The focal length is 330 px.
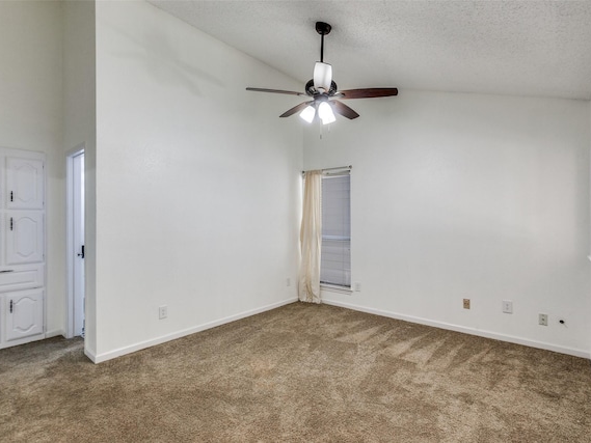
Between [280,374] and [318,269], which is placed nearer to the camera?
[280,374]

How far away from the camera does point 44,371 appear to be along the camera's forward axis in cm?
274

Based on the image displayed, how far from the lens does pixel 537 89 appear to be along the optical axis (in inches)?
113

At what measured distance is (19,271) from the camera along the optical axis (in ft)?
11.0

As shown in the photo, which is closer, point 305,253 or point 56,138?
point 56,138

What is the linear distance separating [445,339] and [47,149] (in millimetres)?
4593

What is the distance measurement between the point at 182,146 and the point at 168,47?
99cm

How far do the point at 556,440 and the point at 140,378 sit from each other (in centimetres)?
282

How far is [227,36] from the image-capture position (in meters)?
3.70

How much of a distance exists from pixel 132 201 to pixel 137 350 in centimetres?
140

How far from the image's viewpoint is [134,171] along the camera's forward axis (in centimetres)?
311

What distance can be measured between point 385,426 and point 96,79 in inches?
137

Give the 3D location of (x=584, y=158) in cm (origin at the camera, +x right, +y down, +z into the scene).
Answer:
(257, -56, 286)

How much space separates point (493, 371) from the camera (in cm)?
265

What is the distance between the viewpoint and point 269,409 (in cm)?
218

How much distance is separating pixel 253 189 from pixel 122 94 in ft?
5.84

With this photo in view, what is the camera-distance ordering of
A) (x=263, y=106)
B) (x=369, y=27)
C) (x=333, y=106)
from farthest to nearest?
(x=263, y=106) > (x=333, y=106) > (x=369, y=27)

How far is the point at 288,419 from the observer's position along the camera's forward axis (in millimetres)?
2068

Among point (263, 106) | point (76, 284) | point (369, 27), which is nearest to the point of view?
point (369, 27)

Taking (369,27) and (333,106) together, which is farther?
(333,106)

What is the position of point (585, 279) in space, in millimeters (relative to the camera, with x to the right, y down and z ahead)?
(2615, 524, 2892)

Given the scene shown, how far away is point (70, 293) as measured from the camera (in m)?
3.61

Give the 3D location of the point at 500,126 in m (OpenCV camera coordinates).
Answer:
(2.08, -0.97, 3.28)
